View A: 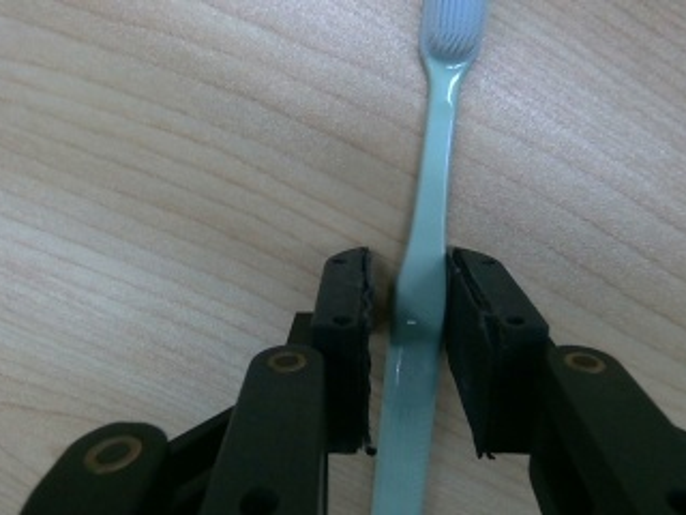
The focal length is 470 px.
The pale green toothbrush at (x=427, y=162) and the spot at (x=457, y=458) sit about 7.4 cm from each other.
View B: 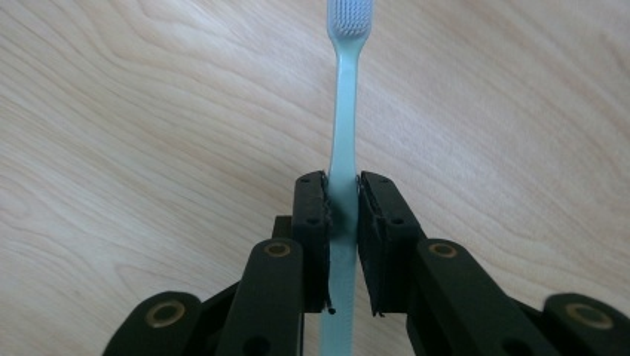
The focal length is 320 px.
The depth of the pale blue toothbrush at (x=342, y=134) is 10.3 cm.
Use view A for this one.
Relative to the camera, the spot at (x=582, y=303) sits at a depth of 10.4 cm.
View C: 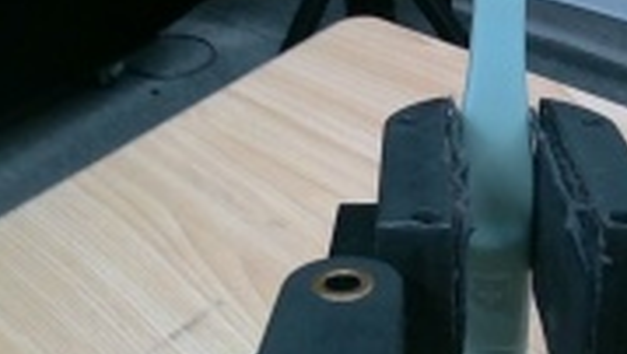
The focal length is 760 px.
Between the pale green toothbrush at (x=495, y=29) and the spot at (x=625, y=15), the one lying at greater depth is the spot at (x=625, y=15).
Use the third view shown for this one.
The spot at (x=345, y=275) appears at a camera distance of 7.5 cm.
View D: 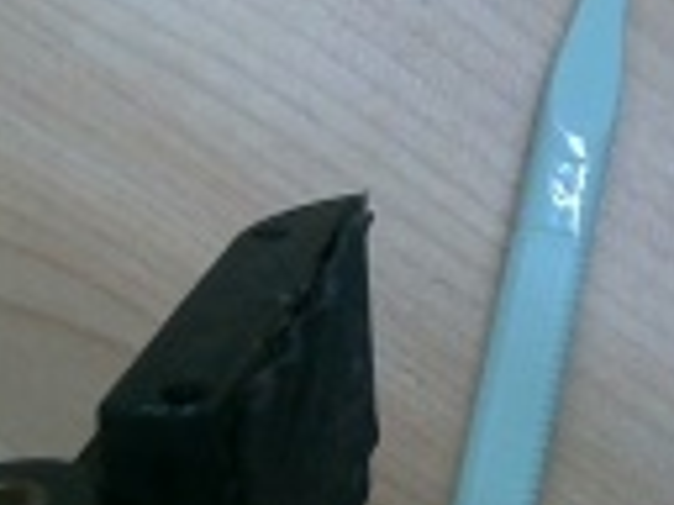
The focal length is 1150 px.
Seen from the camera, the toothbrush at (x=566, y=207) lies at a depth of 17.7 cm.
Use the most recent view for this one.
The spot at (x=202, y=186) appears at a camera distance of 18.3 cm.
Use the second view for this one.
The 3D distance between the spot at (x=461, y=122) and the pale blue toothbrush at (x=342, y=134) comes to 8.0 cm.
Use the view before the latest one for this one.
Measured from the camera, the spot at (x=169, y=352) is 37.1 cm away.
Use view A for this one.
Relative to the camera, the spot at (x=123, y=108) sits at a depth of 10.5 cm.
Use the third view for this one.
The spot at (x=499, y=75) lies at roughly 10.2 cm from the camera.
